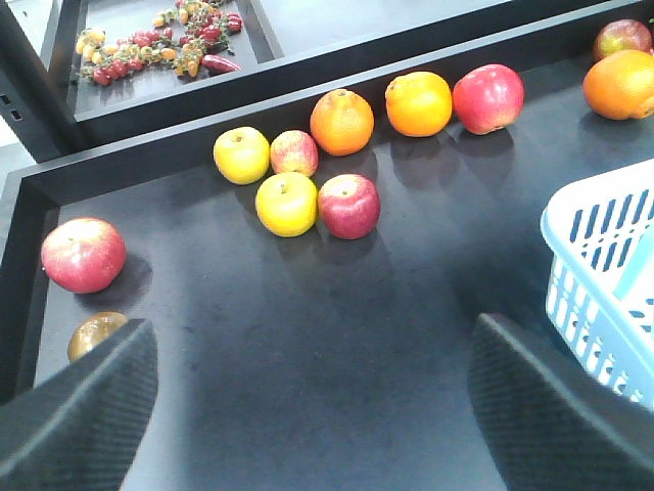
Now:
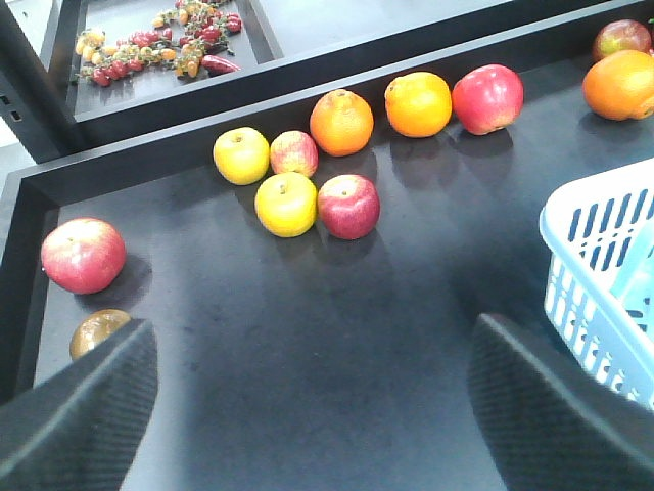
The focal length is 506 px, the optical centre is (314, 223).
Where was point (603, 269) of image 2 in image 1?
[604, 270]
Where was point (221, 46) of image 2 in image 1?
[221, 46]
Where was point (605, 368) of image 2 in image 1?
[607, 370]
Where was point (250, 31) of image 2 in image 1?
[251, 30]
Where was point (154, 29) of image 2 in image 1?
[155, 28]
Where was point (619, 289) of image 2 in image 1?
[622, 291]
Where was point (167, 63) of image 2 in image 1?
[167, 63]
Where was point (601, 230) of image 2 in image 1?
[602, 231]
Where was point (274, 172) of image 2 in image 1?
[274, 171]
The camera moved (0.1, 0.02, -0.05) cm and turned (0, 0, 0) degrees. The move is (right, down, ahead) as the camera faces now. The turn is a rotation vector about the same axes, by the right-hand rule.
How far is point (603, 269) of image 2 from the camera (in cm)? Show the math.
Match in image 1: (604, 270)
Lens distortion: small
Corrected for the turn = (604, 270) rotated by (0, 0, 0) degrees = (604, 270)
Disparity in x = 604 - 603 = 1 px, too small to triangulate
Estimated depth ≈ 53.6 cm
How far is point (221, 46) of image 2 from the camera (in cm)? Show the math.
Match in image 1: (221, 46)
Lens distortion: small
Corrected for the turn = (221, 46) rotated by (0, 0, 0) degrees = (221, 46)
Disparity in x = 221 - 221 = 0 px, too small to triangulate
Estimated depth ≈ 104.9 cm
